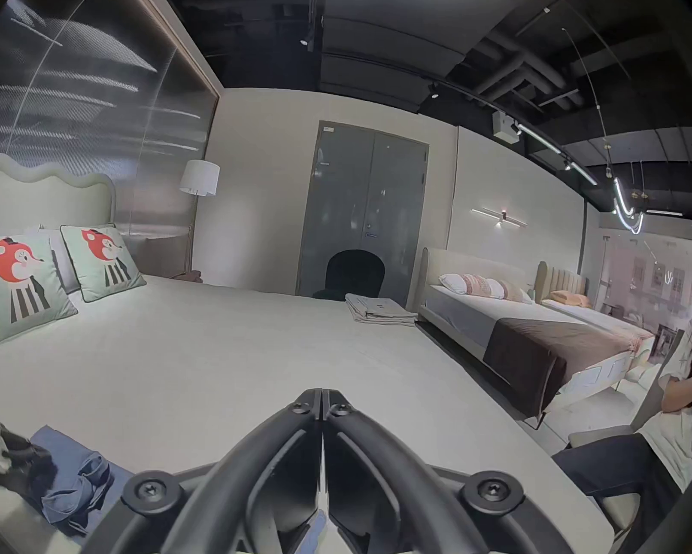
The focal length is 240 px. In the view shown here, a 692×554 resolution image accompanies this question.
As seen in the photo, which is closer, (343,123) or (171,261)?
(171,261)

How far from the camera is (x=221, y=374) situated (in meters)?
0.492

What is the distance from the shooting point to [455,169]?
9.708 ft

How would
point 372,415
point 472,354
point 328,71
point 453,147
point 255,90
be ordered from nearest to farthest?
point 372,415, point 472,354, point 328,71, point 255,90, point 453,147

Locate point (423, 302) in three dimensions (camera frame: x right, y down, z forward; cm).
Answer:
(96.9, 31.4, 296.2)

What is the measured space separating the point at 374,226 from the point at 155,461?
116.31 inches

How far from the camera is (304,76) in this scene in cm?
250.3

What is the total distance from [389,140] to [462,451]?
321.1 cm

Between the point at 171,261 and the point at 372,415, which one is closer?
the point at 372,415

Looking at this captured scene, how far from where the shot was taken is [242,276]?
2.790m

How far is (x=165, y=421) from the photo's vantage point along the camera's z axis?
0.981 feet

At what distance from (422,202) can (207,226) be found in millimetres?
2713

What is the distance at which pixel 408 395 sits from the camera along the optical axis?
0.551 meters

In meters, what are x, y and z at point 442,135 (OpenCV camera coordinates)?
(1.358, -1.942, 2.864)

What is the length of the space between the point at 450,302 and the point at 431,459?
221.2cm

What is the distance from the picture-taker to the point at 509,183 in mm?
3087

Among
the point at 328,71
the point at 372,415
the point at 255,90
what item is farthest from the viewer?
the point at 255,90

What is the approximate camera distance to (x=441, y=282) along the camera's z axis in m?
2.824

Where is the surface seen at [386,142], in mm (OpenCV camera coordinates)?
(529, -1707, 2791)

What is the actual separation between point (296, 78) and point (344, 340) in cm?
336.2

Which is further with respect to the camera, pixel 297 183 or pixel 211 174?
pixel 297 183

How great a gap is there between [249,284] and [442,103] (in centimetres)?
368.8

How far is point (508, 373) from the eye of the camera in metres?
1.355
